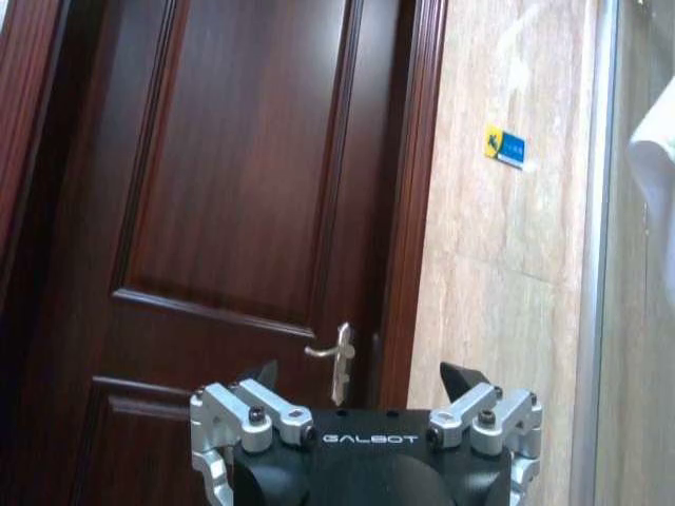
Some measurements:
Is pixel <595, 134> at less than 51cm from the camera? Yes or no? No
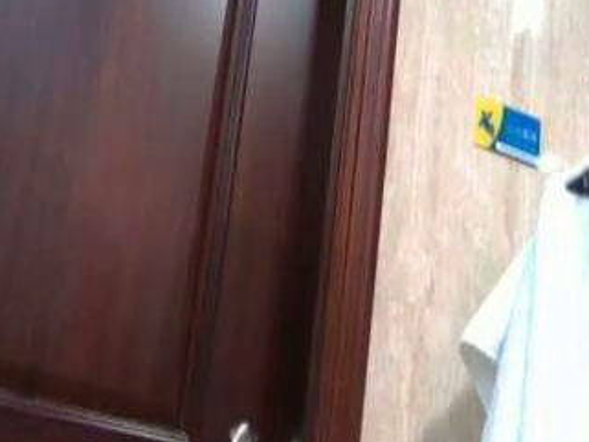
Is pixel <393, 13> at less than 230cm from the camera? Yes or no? Yes
